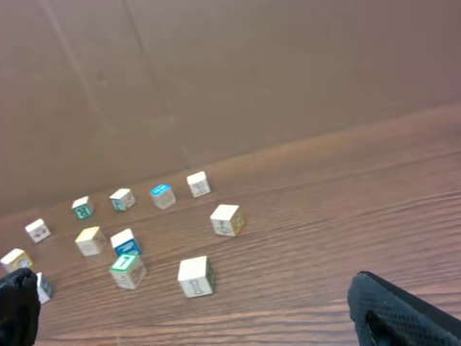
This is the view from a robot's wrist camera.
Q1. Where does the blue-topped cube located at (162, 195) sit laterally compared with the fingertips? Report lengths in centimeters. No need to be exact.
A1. Left 7 centimeters

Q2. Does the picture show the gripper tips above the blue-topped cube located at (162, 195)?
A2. No

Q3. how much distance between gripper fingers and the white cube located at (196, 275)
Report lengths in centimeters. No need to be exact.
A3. 24 centimeters

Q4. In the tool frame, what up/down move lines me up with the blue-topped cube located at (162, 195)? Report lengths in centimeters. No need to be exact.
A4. Down 19 centimeters

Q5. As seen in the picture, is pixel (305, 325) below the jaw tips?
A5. Yes

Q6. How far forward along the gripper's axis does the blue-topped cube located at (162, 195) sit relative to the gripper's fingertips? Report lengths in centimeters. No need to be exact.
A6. 39 centimeters

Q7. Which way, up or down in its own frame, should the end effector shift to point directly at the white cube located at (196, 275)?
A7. Down

